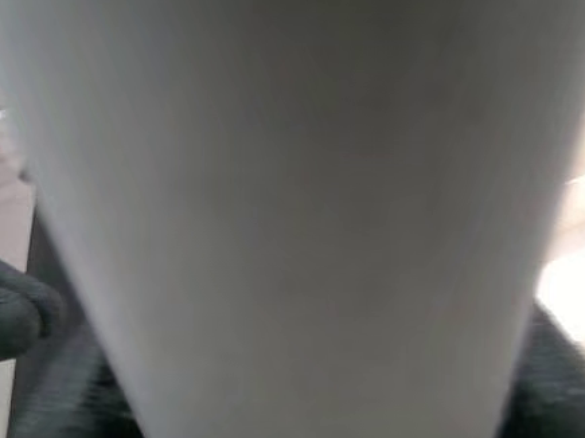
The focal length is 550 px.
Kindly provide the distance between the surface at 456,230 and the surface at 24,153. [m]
approx. 0.040 m
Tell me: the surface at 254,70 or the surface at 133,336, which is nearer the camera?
the surface at 254,70
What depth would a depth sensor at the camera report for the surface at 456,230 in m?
approx. 0.047 m
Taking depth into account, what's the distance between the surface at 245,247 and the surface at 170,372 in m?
approx. 0.021 m
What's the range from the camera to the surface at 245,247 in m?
approx. 0.046 m
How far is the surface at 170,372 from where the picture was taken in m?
approx. 0.059 m
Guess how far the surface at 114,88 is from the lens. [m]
approx. 0.039 m
